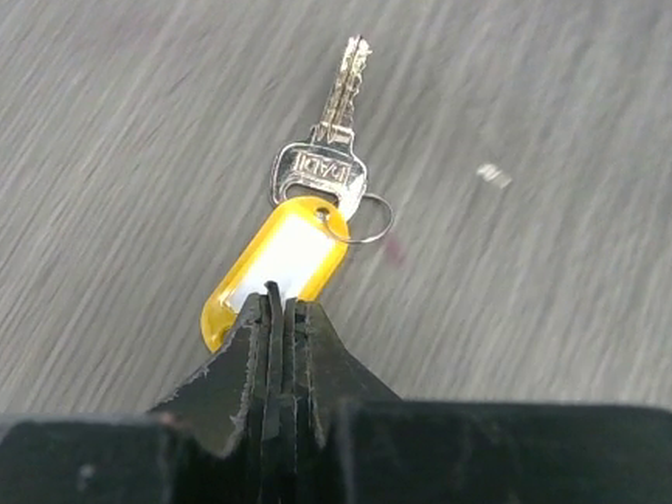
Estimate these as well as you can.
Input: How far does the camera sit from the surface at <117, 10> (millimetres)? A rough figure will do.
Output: 180
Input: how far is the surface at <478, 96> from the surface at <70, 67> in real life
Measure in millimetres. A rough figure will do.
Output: 119
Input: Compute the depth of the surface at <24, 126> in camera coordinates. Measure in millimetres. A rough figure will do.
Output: 168
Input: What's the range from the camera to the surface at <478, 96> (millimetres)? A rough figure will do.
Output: 173
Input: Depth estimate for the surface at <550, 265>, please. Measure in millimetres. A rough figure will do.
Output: 159
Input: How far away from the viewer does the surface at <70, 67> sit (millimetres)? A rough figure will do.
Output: 174
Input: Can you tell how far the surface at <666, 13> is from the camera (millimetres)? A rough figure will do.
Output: 182
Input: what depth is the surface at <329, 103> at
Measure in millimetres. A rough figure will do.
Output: 170
